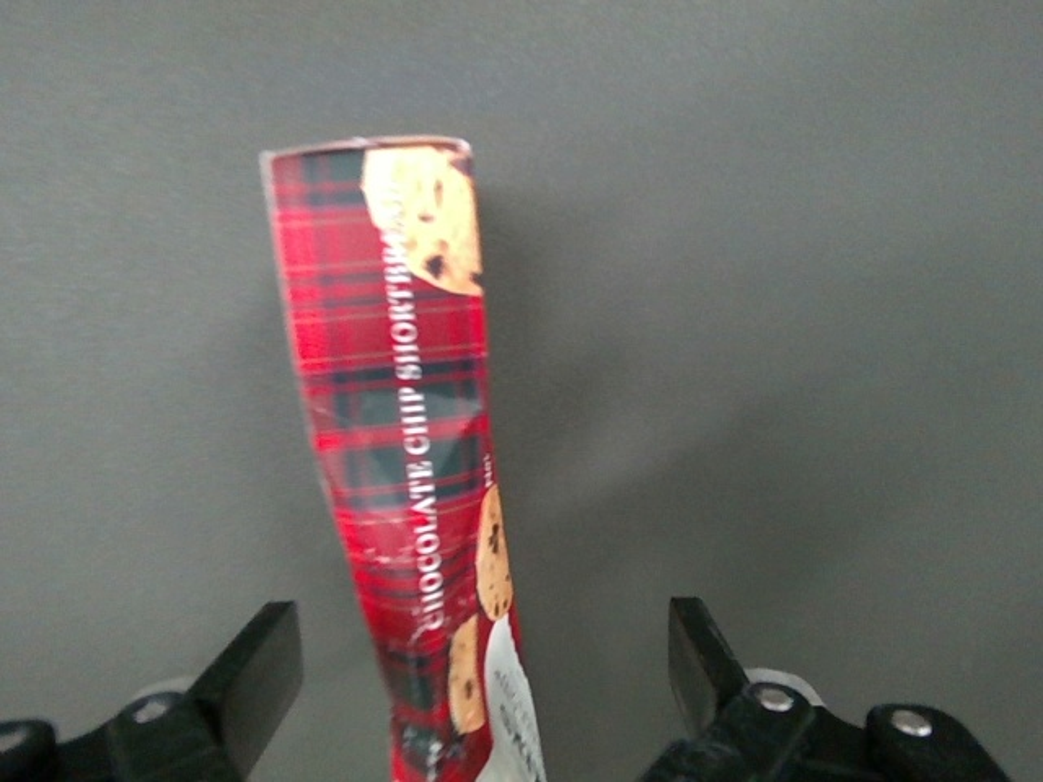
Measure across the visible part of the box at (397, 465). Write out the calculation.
Real span ≈ 3.6 cm
Edges: (321, 475), (493, 454)
Span in the image = √((493 - 321)² + (475 - 454)²) = 173 px
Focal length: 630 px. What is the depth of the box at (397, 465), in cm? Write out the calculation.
Distance from the camera = focal length · real span / span in the image = 630 · 3.6 / 173 = 13.1 cm
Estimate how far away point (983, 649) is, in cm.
28.5
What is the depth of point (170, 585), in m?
0.21
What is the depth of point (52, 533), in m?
0.20
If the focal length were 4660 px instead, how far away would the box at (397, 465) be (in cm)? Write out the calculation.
Distance from the camera = focal length · real span / span in the image = 4660 · 3.6 / 173 = 97.0 cm
